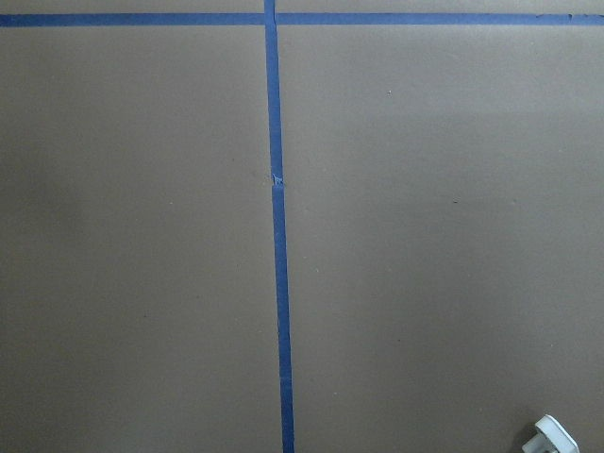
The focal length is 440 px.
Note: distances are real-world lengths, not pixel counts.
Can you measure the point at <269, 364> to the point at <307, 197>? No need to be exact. 0.14 metres
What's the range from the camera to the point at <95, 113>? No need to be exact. 0.35 metres
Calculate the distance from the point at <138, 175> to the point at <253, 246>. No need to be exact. 0.11 metres
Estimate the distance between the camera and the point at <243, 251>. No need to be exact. 0.36 metres
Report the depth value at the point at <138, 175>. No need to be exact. 0.35 metres
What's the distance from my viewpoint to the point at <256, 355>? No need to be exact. 0.36 metres
